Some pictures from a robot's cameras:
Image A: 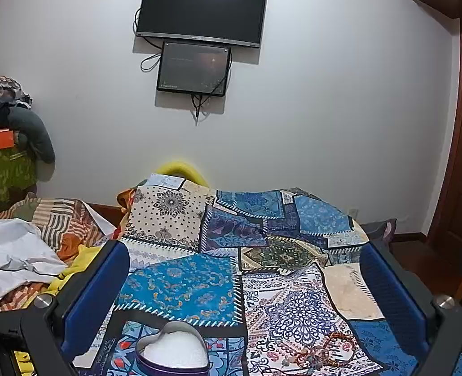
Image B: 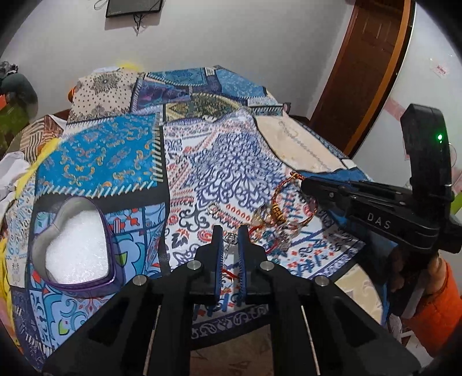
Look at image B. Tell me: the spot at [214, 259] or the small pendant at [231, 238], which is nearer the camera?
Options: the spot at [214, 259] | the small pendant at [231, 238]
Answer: the spot at [214, 259]
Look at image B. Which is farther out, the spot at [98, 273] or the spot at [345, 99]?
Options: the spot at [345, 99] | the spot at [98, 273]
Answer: the spot at [345, 99]
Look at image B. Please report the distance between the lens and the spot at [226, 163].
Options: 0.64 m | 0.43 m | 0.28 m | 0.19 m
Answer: 0.19 m
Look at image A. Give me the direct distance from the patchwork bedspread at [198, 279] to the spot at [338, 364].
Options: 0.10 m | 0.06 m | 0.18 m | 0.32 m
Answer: 0.32 m
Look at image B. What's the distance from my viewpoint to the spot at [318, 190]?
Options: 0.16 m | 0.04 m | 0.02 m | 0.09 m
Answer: 0.16 m
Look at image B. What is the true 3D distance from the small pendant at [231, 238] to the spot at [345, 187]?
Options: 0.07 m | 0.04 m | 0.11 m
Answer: 0.11 m
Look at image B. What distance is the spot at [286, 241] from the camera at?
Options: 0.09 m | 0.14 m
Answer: 0.14 m
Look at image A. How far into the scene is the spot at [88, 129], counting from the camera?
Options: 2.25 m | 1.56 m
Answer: 1.56 m
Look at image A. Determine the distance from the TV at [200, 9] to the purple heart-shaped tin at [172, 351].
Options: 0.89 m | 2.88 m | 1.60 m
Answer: 1.60 m
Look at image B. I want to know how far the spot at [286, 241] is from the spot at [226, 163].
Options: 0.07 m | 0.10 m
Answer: 0.10 m
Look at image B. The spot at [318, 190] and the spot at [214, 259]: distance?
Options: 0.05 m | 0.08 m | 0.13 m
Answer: 0.13 m
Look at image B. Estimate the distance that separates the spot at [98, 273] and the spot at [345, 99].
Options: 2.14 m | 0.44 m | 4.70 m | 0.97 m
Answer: 2.14 m
